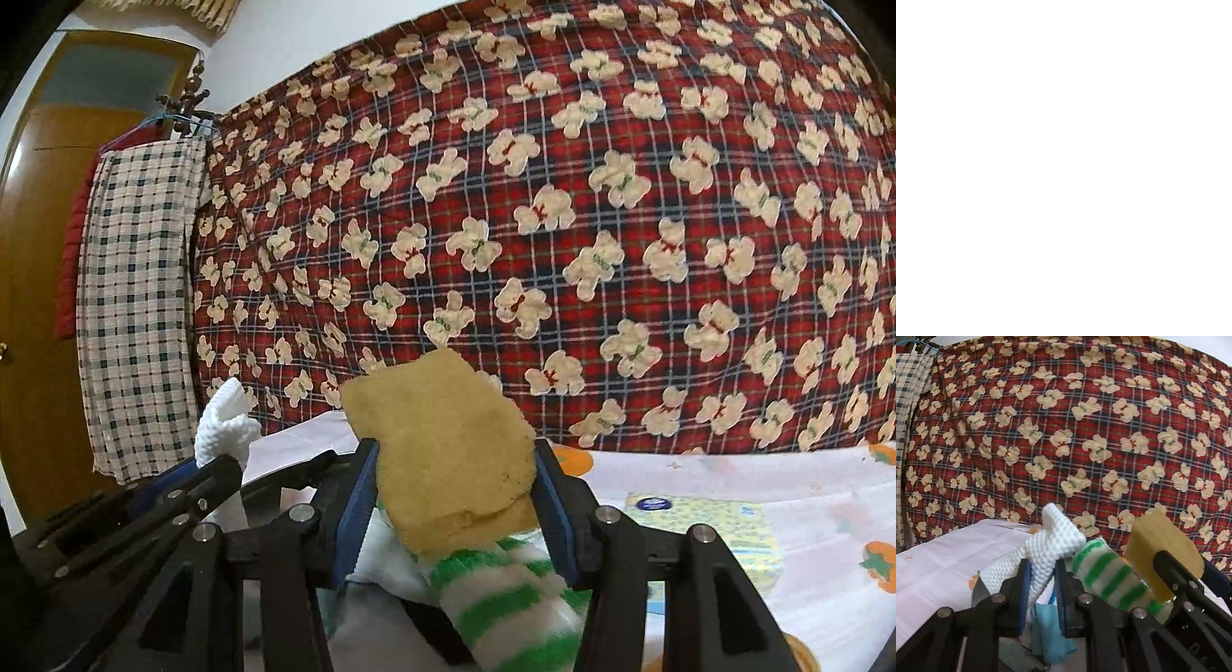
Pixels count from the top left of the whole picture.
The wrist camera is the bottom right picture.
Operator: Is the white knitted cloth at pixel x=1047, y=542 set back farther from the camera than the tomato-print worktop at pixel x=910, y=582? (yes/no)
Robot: No.
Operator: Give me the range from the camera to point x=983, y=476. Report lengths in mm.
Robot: 557 millimetres.
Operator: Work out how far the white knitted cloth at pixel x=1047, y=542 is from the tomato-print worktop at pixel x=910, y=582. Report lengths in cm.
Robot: 26 centimetres.
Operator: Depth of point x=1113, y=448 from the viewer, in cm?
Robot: 44 centimetres.
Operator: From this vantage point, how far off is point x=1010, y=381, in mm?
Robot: 467 millimetres.
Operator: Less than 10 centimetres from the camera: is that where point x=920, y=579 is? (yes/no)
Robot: No.
